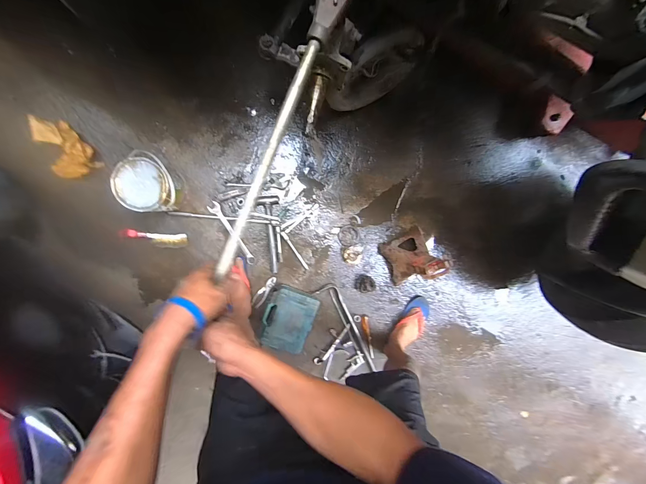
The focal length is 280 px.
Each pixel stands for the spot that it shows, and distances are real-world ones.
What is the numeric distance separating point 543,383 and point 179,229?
1728 millimetres

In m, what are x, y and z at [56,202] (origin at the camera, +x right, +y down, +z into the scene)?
(-0.942, -0.139, 0.996)

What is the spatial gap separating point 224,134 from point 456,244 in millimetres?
1053

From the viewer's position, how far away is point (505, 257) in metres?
1.24

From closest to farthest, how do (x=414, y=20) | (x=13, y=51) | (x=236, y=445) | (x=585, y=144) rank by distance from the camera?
1. (x=236, y=445)
2. (x=414, y=20)
3. (x=13, y=51)
4. (x=585, y=144)

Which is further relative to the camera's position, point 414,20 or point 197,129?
point 197,129

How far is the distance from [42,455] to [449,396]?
135.3cm

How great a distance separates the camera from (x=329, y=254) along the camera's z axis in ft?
3.75

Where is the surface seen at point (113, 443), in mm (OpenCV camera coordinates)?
(-208, 200, 279)

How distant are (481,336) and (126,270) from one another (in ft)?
4.80

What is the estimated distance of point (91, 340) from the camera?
0.78 metres

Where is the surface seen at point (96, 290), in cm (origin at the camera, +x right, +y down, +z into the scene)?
(-79.7, 17.0, 99.4)

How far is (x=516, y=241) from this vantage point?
4.062 feet

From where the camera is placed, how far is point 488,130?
113.2cm

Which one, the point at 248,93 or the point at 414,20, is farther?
the point at 248,93

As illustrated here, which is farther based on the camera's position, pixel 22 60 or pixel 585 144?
pixel 585 144

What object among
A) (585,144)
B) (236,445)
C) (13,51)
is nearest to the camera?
(236,445)

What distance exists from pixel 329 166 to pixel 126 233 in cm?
79.5

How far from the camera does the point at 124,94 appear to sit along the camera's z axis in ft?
3.27

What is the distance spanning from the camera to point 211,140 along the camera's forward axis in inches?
41.31

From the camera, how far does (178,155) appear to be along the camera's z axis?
1036 millimetres

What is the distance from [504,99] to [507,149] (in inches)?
7.91

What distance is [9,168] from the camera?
3.206ft
